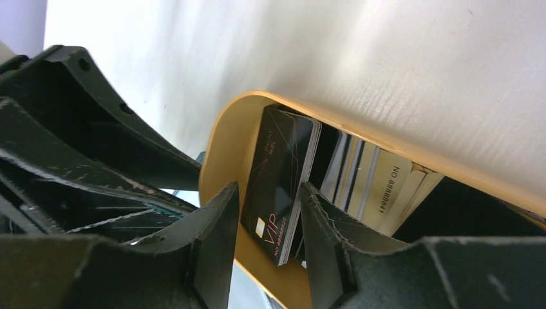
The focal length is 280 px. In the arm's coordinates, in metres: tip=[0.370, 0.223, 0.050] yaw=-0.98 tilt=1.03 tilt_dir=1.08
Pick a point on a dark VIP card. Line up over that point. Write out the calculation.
Dark VIP card: pixel (285, 132)
Spot straight below the gripper: (281, 184)
Error right in the picture: about 0.003 m
Error up in the picture: about 0.029 m
Picture right, in the arm's axes = (cos(yaw), sin(yaw)) = (cos(-0.98), sin(-0.98)) = (0.557, -0.830)
Picture up, in the arm's axes = (-sin(yaw), cos(yaw)) = (0.830, 0.557)
Move = error right * picture right + error up * picture up = 0.003 * (0.557, -0.830) + 0.029 * (0.830, 0.557) = (0.026, 0.014) m
New position = tip + move = (0.370, 0.223) + (0.026, 0.014) = (0.396, 0.237) m
Length of the move = sqrt(0.026^2 + 0.014^2) = 0.030 m
Lined up before the move (within 0.02 m)? 0.030 >= 0.02, so no
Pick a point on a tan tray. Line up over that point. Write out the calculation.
Tan tray: pixel (234, 135)
Spot straight below the gripper: (281, 184)
Error right in the picture: about -0.037 m
Error up in the picture: about 0.029 m
Picture right, in the arm's axes = (cos(yaw), sin(yaw)) = (cos(-0.98), sin(-0.98)) = (0.557, -0.830)
Picture up, in the arm's axes = (-sin(yaw), cos(yaw)) = (0.830, 0.557)
Move = error right * picture right + error up * picture up = -0.037 * (0.557, -0.830) + 0.029 * (0.830, 0.557) = (0.003, 0.047) m
New position = tip + move = (0.370, 0.223) + (0.003, 0.047) = (0.373, 0.270) m
Length of the move = sqrt(0.003^2 + 0.047^2) = 0.047 m
Lined up before the move (within 0.02 m)? 0.047 >= 0.02, so no
